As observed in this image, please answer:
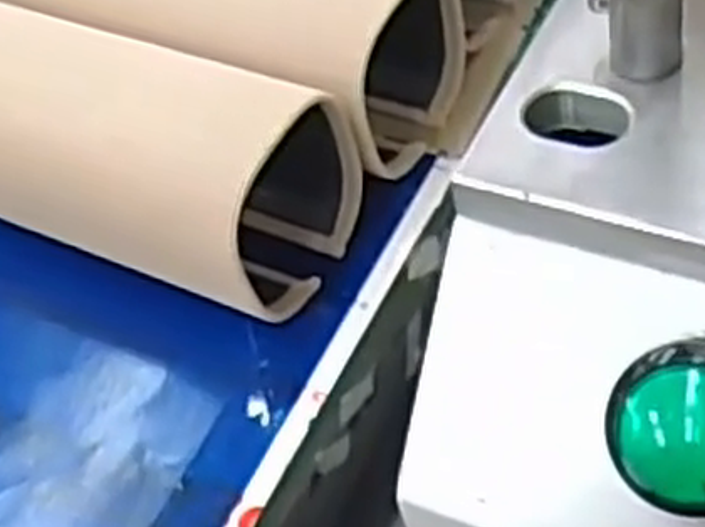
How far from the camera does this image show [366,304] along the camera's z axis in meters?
0.41

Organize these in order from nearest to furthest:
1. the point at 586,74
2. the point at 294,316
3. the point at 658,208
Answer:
the point at 658,208
the point at 586,74
the point at 294,316

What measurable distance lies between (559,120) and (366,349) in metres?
0.10

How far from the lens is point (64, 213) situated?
43.2cm

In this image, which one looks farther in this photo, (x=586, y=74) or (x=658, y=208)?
(x=586, y=74)

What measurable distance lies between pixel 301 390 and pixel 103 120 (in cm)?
10.8

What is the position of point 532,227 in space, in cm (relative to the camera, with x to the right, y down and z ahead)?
(4.9, -1.0, 33.9)

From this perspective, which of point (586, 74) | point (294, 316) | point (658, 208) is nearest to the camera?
point (658, 208)

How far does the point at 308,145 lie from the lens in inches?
16.71

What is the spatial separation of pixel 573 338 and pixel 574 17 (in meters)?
0.10

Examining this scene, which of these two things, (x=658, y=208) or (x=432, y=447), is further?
(x=432, y=447)

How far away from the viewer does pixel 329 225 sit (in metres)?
0.43

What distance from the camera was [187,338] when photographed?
0.42 meters

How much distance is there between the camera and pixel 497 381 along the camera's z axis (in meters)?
0.35

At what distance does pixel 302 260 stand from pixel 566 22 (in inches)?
4.49

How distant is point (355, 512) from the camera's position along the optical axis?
42.5 centimetres

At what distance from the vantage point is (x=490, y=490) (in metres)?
0.36

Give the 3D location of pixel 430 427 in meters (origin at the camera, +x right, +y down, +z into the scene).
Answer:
(0.023, 0.048, 0.366)

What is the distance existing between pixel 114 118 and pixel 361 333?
0.343 ft

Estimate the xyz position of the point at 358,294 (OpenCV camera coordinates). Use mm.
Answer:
(2, 10, 414)

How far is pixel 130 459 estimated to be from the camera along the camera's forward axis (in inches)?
16.36

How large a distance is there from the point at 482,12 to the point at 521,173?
15.4 centimetres
